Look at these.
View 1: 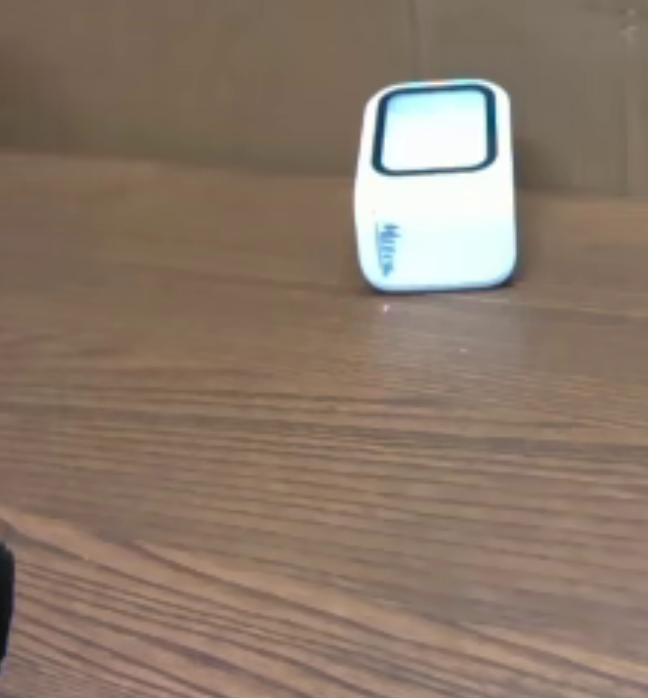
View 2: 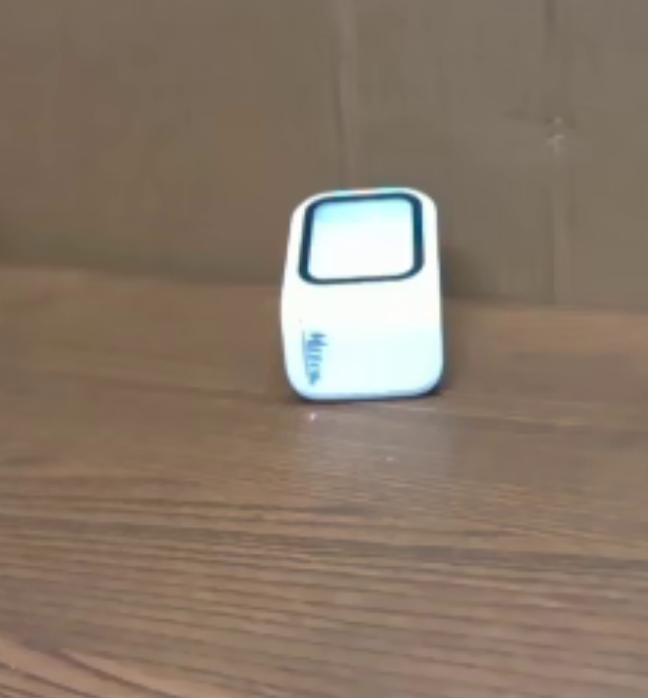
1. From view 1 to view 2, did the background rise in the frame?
no
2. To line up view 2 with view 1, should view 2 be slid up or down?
up
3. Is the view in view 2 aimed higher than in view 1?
yes
